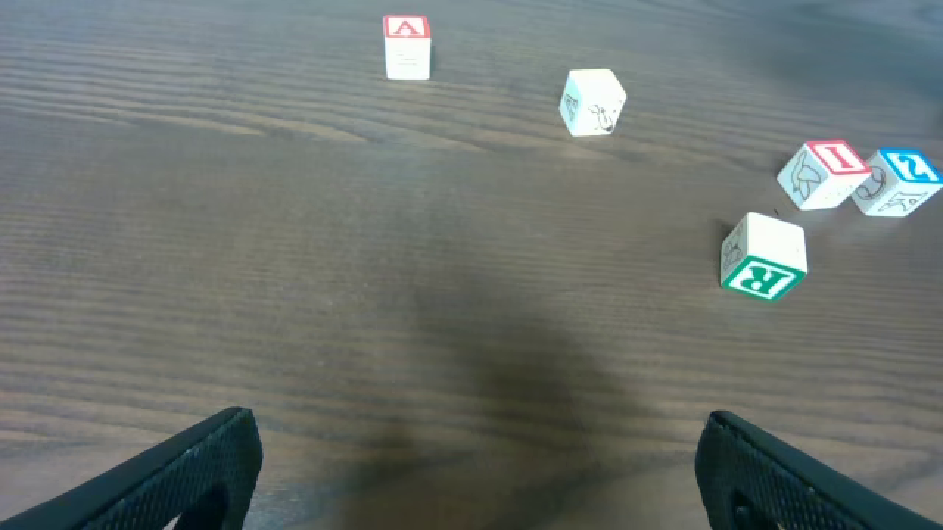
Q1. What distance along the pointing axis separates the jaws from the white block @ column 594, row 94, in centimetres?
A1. ~24.2 centimetres.

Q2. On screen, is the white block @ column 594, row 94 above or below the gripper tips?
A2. Above.

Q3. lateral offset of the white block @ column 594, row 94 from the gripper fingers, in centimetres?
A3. Right: 7.4 centimetres.

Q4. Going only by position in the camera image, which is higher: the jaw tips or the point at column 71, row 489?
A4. The jaw tips.

